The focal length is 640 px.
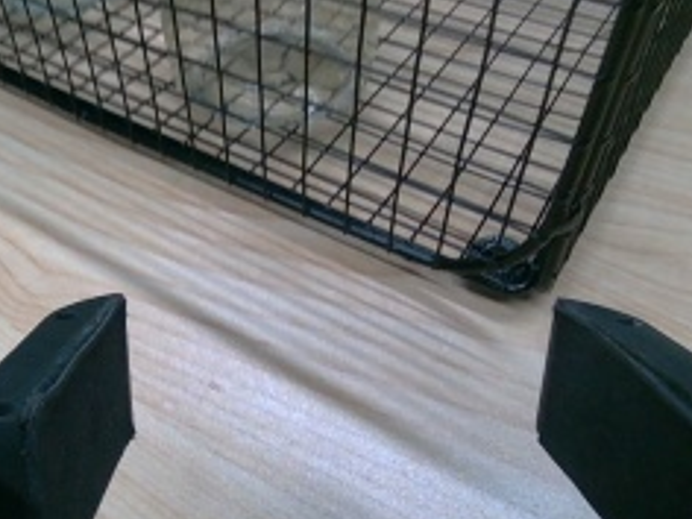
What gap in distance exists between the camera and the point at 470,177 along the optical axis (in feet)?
0.651

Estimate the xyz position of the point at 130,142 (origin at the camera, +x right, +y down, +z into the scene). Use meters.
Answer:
(-0.072, -0.039, 0.209)

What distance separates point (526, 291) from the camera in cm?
17.2

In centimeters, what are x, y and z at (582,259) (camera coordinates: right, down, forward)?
(6.3, 0.0, 18.0)

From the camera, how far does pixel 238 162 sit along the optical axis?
0.203 meters

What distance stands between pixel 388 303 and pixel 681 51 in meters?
0.162

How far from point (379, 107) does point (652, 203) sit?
8.7 cm

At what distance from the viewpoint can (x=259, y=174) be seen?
0.649ft

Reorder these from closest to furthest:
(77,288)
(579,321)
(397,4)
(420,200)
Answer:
(579,321)
(77,288)
(420,200)
(397,4)

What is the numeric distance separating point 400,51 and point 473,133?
0.161 feet

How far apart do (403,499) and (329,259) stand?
0.226ft

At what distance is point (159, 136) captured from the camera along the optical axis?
19.7cm

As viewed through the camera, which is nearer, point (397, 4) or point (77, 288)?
point (77, 288)

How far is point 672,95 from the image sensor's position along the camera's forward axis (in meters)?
0.232

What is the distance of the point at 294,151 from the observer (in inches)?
8.04

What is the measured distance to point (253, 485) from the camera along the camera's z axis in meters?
0.135

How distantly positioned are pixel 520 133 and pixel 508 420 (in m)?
0.101

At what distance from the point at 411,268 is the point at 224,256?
5.2 centimetres

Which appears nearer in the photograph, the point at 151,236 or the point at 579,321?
the point at 579,321

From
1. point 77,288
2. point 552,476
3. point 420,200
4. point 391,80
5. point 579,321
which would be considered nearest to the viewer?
point 579,321

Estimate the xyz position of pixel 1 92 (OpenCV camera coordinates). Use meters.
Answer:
(-0.128, -0.062, 0.228)

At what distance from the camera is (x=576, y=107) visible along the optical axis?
0.221m

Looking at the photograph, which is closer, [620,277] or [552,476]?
[552,476]
